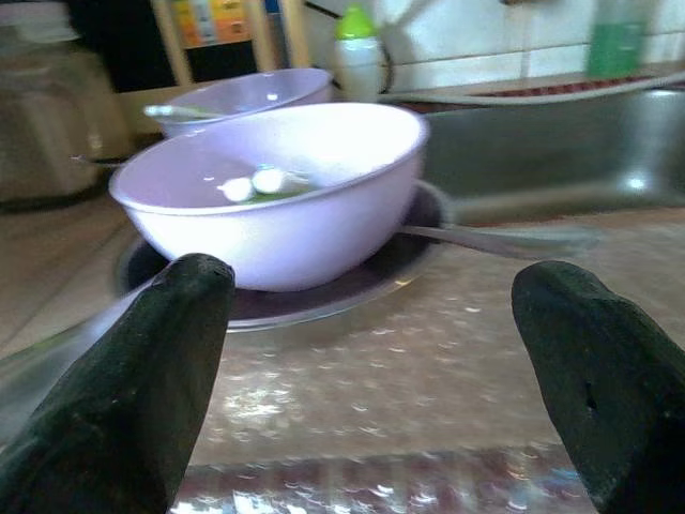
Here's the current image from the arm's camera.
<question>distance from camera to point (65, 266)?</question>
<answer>About 27.6 centimetres.</answer>
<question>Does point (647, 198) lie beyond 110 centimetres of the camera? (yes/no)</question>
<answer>No.</answer>
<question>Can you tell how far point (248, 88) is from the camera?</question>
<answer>About 39.9 centimetres.</answer>
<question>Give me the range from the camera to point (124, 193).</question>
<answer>About 18.7 centimetres.</answer>
